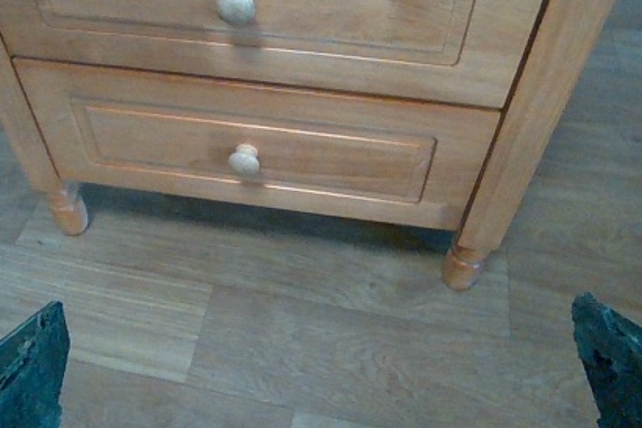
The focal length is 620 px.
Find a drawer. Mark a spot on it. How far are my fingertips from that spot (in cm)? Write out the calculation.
Where the fingertips would meet: at (310, 318), depth ~ 10.0 cm
Drawer: at (388, 160), depth ~ 52.3 cm
Forward = object depth - fingertip depth = 52.3 - 10.0 = 42.3 cm
Right of the fingertips ~ 9.8 cm
Down from the fingertips ~ -3.8 cm
Distance = sqrt(forward**2 + right**2 + down**2) = sqrt(42.3**2 + 9.8**2 + (-3.8)**2) = 43.6 cm
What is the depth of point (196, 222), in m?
0.71
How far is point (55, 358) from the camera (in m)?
0.09
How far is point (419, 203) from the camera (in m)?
0.56
